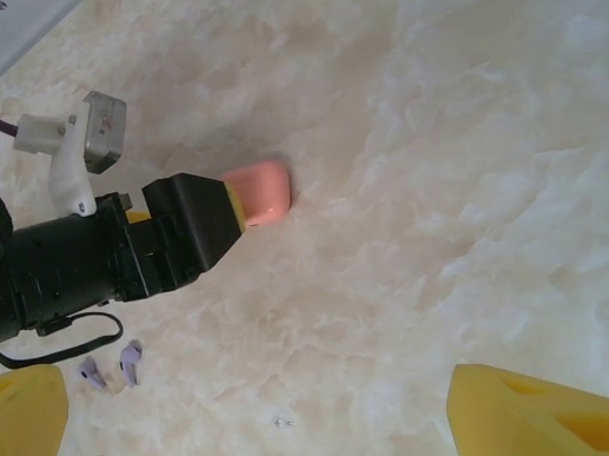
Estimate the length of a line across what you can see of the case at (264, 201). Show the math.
True size ≈ 4.4 cm
Opposite edges: (252, 165), (271, 222)
Size in the image = √((271 − 252)² + (222 − 165)²) = 60 px
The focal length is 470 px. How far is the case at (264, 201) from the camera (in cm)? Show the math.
Depth = focal length × true size ÷ size in the image = 470 × 4.4 ÷ 60 = 34.5 cm
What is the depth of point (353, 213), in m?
0.31
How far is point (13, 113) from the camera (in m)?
0.59
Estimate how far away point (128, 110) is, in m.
0.46
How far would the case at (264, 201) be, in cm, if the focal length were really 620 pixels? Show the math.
Depth = focal length × true size ÷ size in the image = 620 × 4.4 ÷ 60 = 45.5 cm
